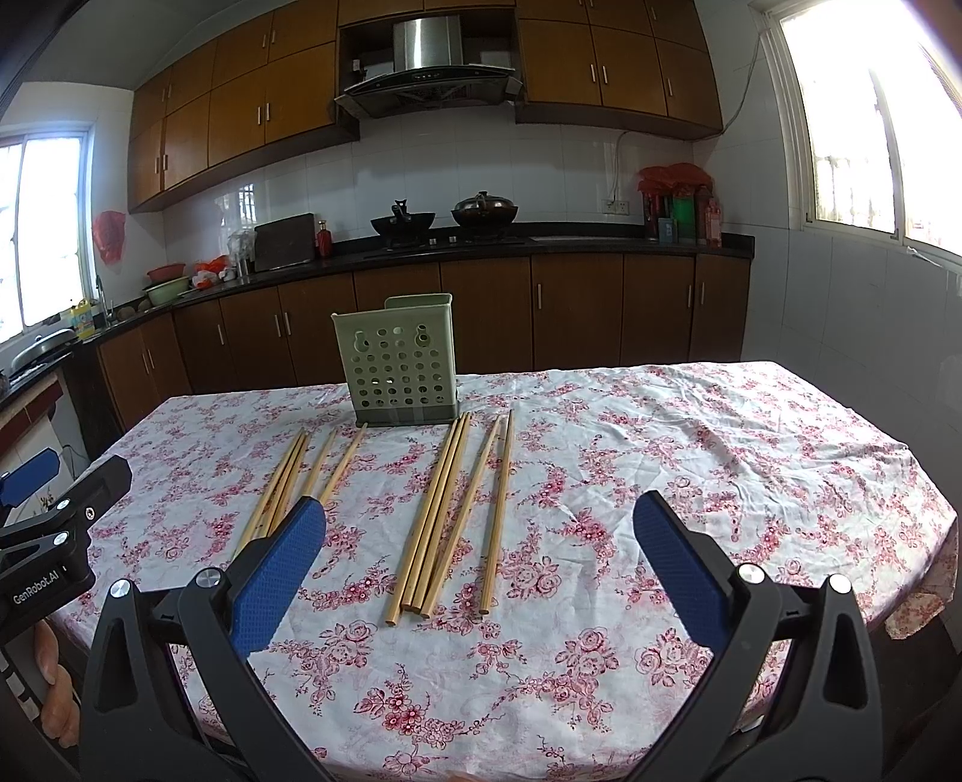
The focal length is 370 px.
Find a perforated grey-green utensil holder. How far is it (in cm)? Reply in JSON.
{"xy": [398, 349], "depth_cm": 39.2}
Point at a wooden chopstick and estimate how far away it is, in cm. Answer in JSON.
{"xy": [509, 435], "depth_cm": 39.0}
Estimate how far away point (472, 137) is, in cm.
167.2
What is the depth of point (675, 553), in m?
0.080
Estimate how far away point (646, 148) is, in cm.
166.9
